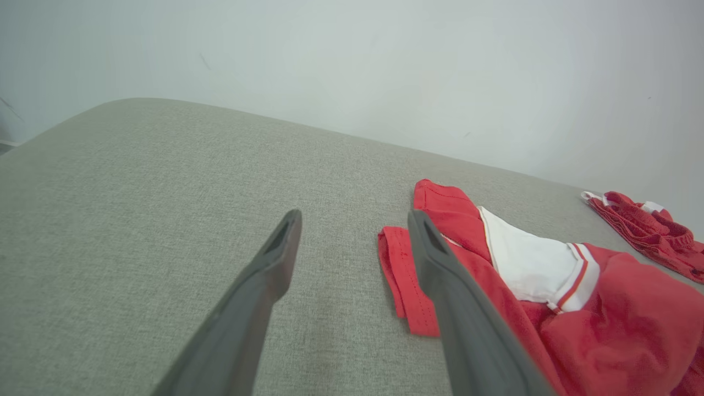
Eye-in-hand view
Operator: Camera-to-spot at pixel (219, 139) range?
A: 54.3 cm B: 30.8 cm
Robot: B
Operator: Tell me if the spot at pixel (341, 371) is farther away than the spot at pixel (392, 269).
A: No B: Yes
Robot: A
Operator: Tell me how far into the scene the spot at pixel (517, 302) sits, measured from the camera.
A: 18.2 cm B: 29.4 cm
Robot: A
